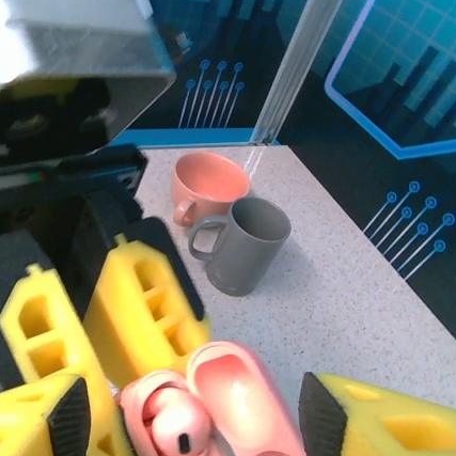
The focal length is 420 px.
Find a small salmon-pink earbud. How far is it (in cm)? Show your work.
Location: (178, 417)
Edges: (155, 443), (209, 419)
Apparent size = √((209 − 155)² + (443 − 419)²) = 59 px
True size ≈ 1.5 cm
Distance = focal length × true size ÷ apparent size = 420 × 1.5 ÷ 59 = 10.7 cm
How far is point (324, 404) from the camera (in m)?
0.08
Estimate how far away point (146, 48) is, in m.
0.09
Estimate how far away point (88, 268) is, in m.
0.14
